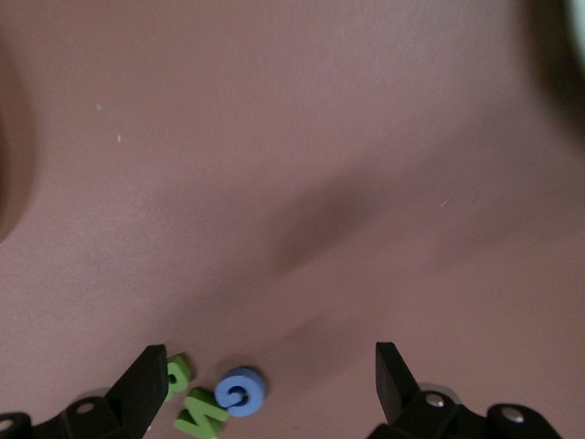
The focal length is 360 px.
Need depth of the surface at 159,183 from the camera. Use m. About 0.211 meters.
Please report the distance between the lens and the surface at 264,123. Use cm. I'd estimate 20.1 centimeters.
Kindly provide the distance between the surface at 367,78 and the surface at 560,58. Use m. approx 0.100 meters
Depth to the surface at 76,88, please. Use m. About 0.201 meters from the camera.
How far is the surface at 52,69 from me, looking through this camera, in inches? 7.9 inches, roughly.
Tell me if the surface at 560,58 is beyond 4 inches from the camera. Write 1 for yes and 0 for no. 1
